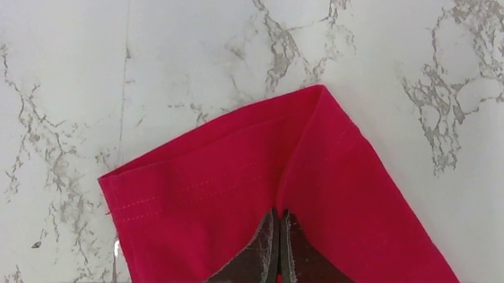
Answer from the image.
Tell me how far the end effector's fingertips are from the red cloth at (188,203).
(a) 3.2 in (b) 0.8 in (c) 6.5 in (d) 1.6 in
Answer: d
